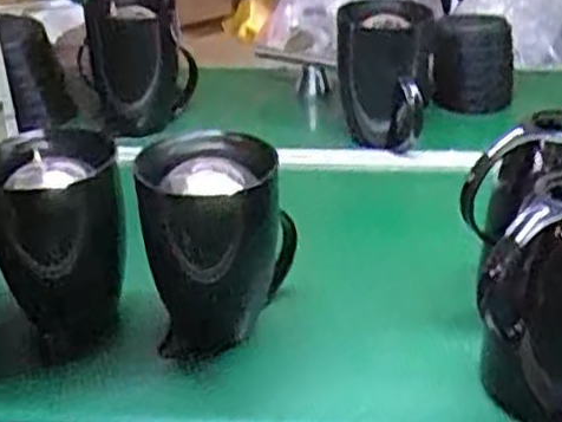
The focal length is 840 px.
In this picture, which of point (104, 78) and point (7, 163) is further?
point (104, 78)

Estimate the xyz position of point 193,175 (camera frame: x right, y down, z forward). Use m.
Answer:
(-0.080, -0.032, 0.766)

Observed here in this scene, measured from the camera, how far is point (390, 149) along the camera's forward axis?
114.8cm

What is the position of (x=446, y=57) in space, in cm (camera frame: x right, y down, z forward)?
(25.1, -23.2, 126.4)

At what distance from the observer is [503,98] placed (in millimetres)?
1361

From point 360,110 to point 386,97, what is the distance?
0.05 metres

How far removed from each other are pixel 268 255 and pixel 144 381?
0.570ft

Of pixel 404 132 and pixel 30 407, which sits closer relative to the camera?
pixel 30 407

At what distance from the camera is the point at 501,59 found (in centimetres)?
130.7

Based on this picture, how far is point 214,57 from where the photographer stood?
6.240 feet

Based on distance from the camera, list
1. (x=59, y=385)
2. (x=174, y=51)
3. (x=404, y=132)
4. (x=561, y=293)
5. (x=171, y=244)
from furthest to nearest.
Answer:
(x=174, y=51)
(x=404, y=132)
(x=59, y=385)
(x=171, y=244)
(x=561, y=293)

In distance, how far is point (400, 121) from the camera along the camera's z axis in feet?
3.67

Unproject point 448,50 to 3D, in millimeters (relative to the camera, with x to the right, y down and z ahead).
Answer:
(249, -239, 1244)

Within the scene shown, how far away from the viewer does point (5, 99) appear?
3.810 feet

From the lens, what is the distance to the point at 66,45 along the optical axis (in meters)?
1.95

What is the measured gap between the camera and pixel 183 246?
767 mm

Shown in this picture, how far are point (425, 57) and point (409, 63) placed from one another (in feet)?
0.18

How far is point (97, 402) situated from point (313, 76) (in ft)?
2.26

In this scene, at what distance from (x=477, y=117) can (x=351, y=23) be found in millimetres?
329

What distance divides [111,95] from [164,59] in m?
0.29

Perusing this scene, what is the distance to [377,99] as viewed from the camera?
3.860 ft

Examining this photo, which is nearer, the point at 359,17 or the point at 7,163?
the point at 7,163

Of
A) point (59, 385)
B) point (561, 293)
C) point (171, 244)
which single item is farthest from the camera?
point (59, 385)
